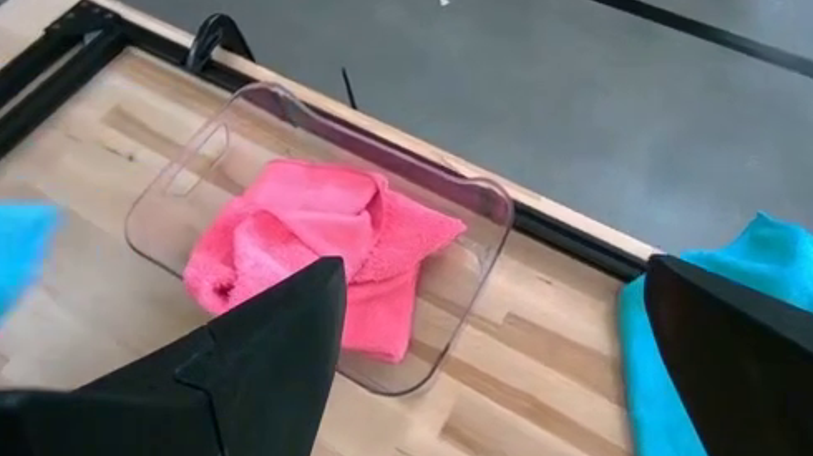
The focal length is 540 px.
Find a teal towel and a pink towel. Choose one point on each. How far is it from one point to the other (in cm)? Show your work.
Teal towel: at (775, 261), depth ≈ 43.6 cm
Pink towel: at (317, 209), depth ≈ 43.7 cm
Offset across the image ≈ 37.5 cm
Depth offset = 43.7 − 43.6 = 0.1 cm
Straight-line distance = √(offset across the image² + depth offset²) = √(37.5² + 0.1²) = 37.5 cm
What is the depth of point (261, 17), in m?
1.866
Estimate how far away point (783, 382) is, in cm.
6.8
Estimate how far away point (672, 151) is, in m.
1.552
